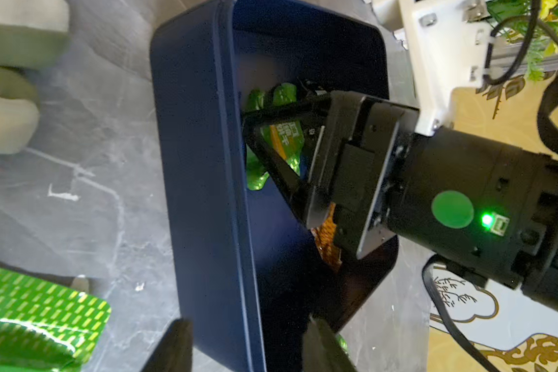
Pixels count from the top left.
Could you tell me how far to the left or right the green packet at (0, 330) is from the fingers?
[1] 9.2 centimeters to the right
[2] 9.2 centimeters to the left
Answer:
2
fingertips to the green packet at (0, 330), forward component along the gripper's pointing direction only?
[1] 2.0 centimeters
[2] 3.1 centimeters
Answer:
1
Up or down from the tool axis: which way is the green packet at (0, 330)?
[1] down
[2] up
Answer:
1
